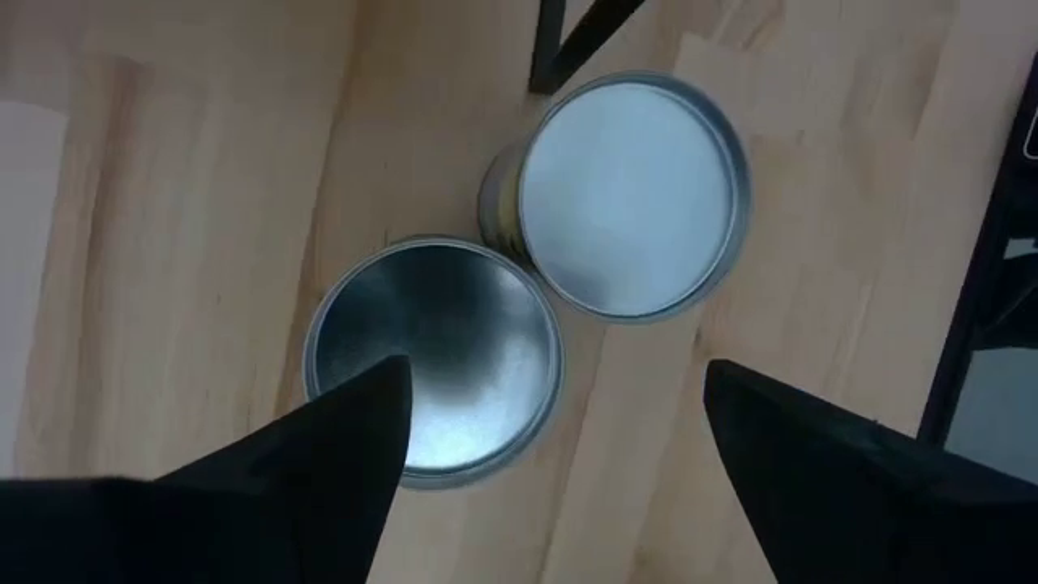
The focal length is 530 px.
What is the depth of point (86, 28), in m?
0.194
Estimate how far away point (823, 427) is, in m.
0.075
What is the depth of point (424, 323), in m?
0.139
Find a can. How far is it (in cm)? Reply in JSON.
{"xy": [613, 193], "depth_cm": 14.4}
